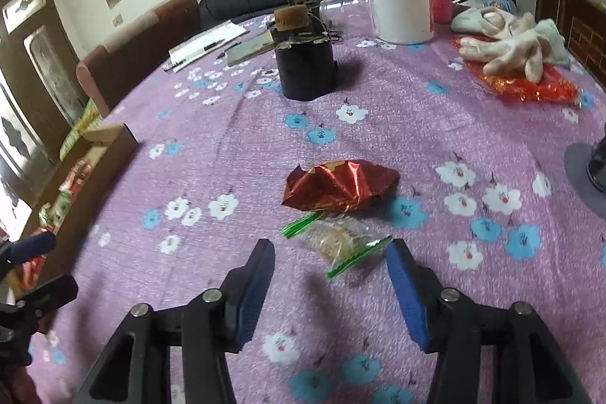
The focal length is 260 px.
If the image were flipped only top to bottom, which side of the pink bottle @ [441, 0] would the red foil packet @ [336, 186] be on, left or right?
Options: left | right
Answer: left
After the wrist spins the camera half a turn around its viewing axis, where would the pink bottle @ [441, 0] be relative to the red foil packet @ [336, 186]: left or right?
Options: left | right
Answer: left
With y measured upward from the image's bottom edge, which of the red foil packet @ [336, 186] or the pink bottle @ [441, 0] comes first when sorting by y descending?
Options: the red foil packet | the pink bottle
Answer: the pink bottle
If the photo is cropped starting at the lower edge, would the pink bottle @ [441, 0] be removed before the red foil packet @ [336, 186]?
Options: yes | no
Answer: no
